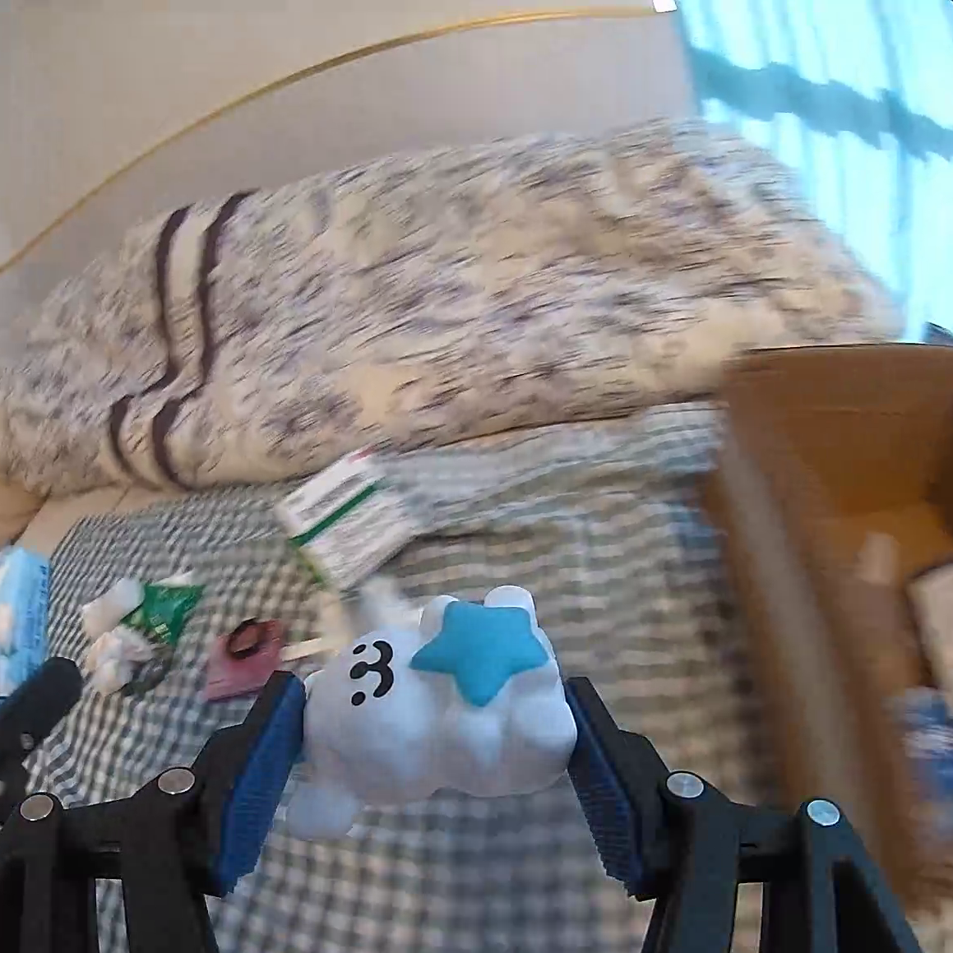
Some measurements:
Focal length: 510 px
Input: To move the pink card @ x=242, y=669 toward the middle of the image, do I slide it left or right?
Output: Right.
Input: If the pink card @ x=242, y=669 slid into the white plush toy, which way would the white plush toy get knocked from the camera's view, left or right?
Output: Right.
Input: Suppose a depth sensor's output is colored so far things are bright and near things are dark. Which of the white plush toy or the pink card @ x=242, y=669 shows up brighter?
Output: The pink card.
